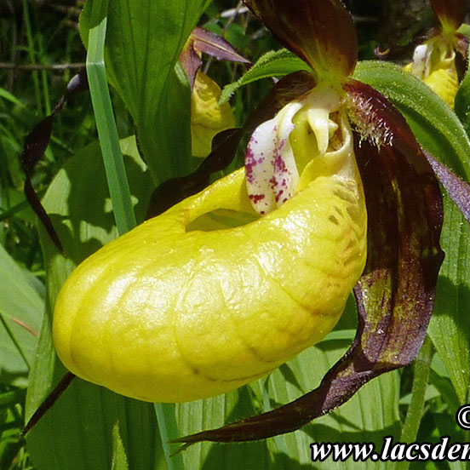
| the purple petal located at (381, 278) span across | 0.9 cm |
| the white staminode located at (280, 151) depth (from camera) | 11.8 cm |
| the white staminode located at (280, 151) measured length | 1.6 cm |
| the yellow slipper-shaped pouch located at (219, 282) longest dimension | 3.5 cm |
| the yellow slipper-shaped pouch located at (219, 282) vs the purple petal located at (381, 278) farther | The purple petal |
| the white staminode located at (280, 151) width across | 0.7 cm |
